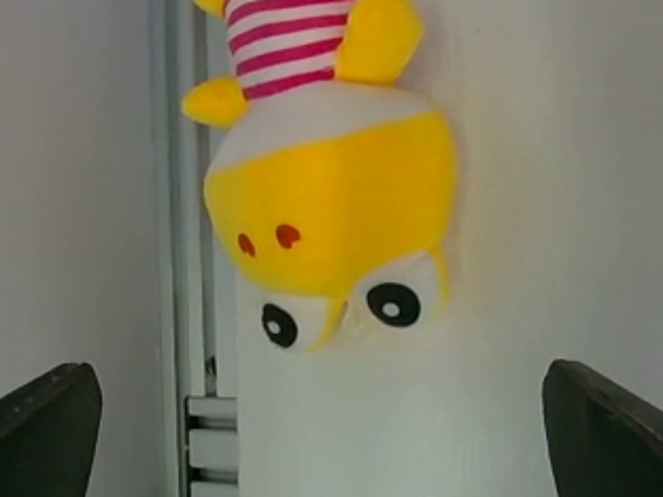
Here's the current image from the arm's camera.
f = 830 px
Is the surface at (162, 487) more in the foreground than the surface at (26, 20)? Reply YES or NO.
NO
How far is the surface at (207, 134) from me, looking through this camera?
476 millimetres
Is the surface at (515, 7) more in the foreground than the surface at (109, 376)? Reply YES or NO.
YES
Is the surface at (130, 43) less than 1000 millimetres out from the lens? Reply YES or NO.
YES
